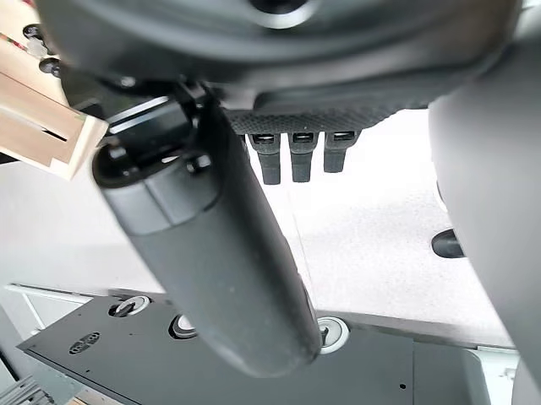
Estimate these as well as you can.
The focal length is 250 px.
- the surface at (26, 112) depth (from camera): 373 millimetres
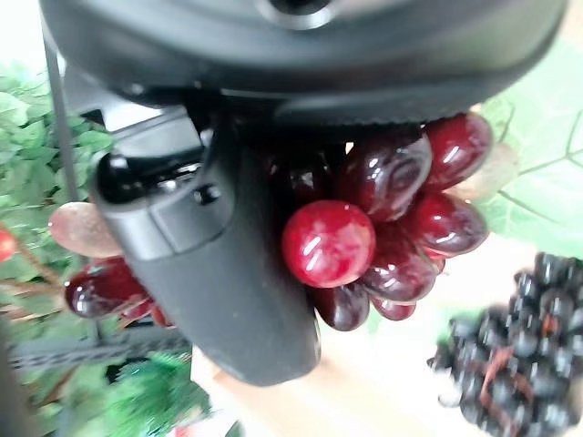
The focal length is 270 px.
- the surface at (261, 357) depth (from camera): 79 millimetres
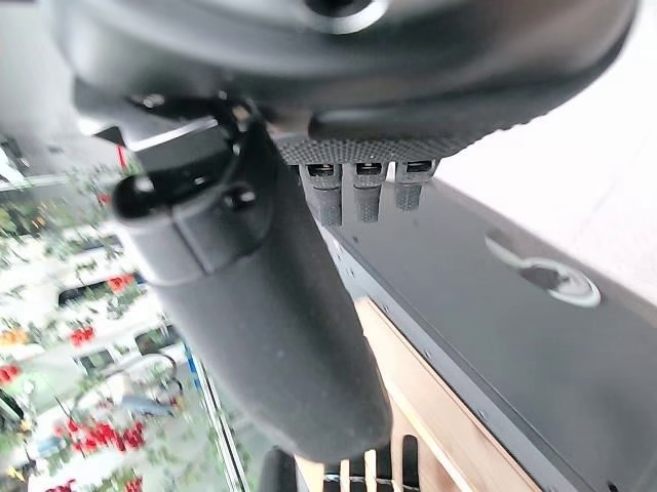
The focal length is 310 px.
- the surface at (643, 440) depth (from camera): 316 millimetres
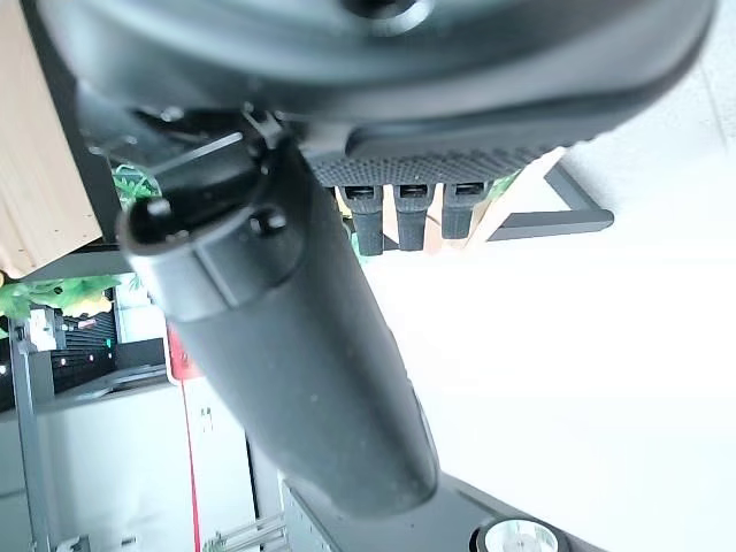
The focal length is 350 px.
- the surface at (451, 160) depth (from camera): 69 millimetres
